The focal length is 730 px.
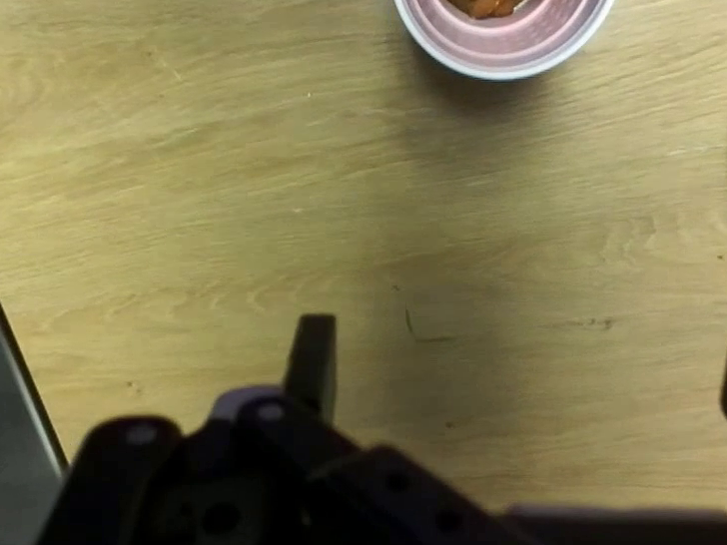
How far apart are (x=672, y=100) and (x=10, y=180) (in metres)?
0.416

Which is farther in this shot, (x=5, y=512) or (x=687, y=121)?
(x=5, y=512)

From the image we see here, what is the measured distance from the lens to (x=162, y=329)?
51.6cm

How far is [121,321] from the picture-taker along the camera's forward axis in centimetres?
51.8

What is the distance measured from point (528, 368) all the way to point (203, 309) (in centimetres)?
22.8

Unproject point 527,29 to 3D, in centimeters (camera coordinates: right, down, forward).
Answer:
(8.3, -12.3, 36.9)

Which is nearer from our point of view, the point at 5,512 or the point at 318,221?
the point at 318,221

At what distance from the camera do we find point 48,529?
90 mm

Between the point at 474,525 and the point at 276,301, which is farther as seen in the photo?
the point at 276,301

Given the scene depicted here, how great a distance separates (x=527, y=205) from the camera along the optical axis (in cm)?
45.8

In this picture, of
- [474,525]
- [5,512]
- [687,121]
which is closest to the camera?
[474,525]

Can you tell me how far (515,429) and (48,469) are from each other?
367 mm

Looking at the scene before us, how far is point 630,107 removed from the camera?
429 millimetres

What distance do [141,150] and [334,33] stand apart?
14.3 centimetres

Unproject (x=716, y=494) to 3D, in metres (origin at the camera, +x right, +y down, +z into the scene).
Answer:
(0.258, 0.163, 0.529)

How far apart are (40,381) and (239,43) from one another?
11.52 inches

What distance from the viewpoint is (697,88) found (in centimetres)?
42.1

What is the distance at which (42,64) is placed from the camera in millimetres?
450

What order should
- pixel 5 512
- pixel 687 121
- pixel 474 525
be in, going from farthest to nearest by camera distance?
pixel 5 512 > pixel 687 121 > pixel 474 525

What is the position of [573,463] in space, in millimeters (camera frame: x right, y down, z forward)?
(153, 139, 529)

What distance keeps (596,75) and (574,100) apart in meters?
0.018

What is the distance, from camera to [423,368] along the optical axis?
509 millimetres

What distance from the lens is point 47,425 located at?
0.569 meters
